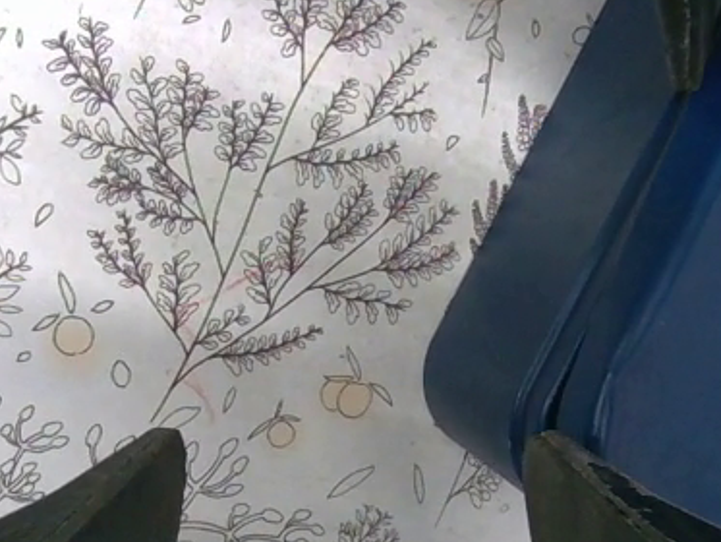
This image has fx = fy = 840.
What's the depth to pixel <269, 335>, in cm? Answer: 20.3cm from the camera.
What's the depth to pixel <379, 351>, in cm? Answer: 21.1cm from the camera.
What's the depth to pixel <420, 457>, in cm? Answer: 21.7cm from the camera.
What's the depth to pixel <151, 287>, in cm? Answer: 19.4cm from the camera.
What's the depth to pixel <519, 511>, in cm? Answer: 22.7cm from the camera.
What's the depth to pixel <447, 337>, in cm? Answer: 20.3cm from the camera.
